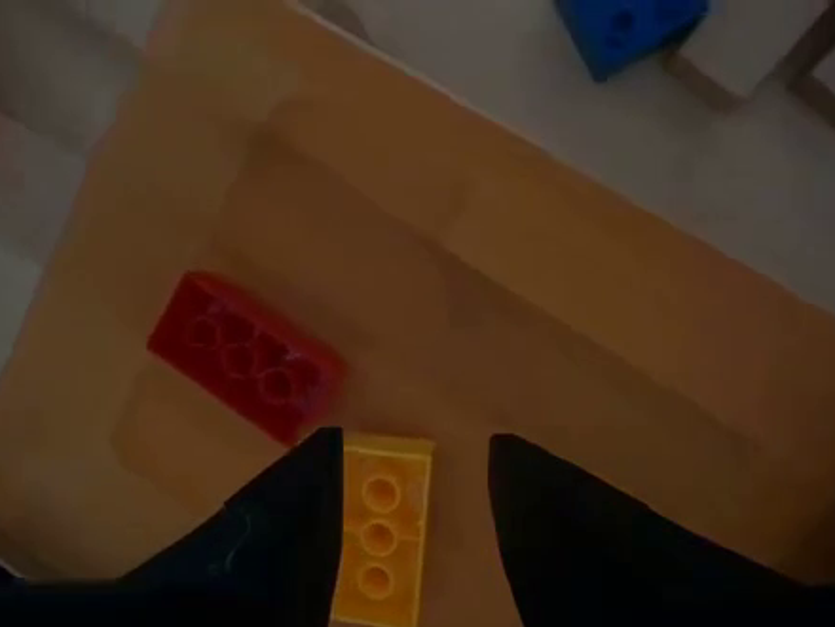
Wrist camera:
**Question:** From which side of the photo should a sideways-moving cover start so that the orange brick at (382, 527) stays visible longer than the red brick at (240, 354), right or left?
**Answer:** Left.

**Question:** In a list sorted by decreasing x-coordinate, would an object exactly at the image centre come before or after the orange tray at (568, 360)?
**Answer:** After.

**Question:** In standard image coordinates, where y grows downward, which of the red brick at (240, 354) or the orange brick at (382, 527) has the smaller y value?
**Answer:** The red brick.

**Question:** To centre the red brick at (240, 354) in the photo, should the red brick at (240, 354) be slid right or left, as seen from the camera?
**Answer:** Right.

